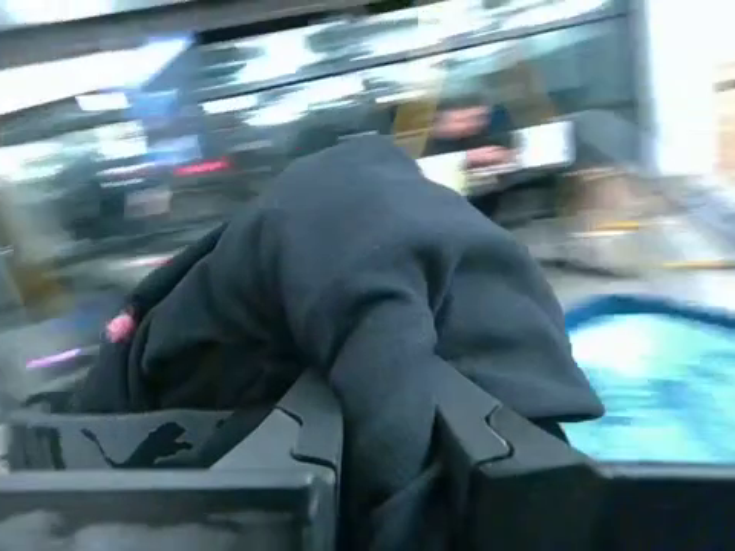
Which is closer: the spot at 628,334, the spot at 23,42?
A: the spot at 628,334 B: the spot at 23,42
A
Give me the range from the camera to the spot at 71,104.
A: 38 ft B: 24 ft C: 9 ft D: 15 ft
C
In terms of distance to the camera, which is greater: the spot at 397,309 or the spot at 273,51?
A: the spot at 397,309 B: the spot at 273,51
B
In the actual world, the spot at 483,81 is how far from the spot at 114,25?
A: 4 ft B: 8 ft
B
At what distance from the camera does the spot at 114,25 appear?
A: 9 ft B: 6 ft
A
